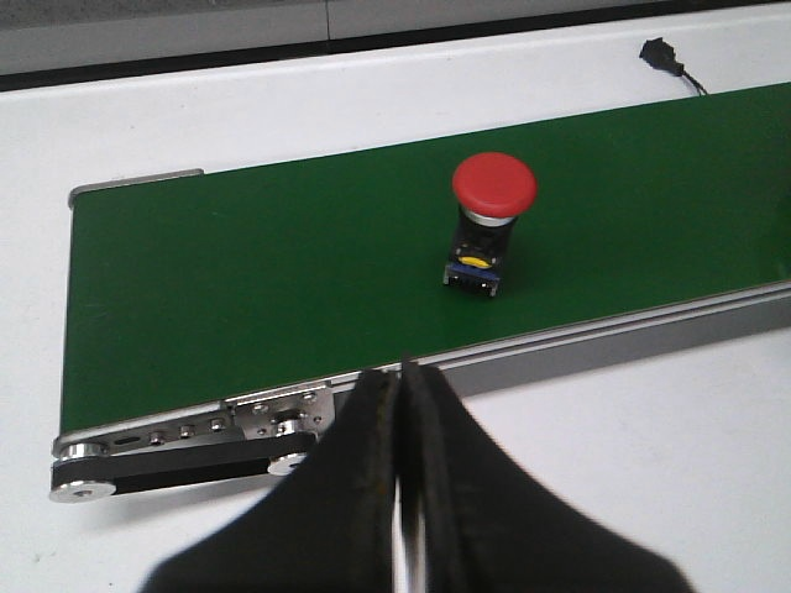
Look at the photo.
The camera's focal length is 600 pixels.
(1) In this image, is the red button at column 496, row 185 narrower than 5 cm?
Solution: Yes
